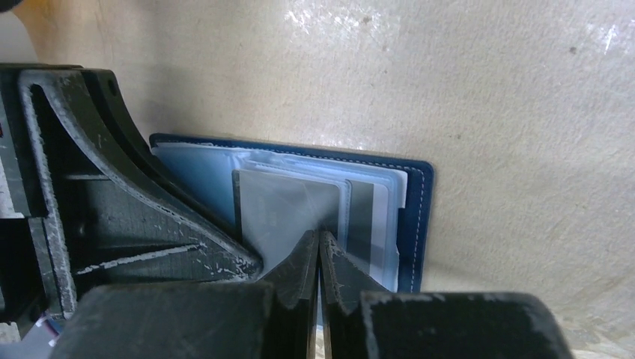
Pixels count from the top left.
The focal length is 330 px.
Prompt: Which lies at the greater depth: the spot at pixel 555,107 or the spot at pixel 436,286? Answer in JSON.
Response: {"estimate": "spot at pixel 436,286"}

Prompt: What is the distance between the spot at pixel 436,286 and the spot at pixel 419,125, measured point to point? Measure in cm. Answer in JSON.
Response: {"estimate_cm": 8}

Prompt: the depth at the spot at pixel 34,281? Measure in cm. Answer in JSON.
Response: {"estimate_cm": 13}

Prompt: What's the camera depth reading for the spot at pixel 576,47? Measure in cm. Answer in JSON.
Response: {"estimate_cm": 10}

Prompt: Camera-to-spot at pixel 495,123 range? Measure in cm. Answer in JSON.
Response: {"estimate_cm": 12}

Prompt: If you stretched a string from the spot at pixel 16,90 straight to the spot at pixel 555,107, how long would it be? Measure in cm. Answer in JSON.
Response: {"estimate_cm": 18}

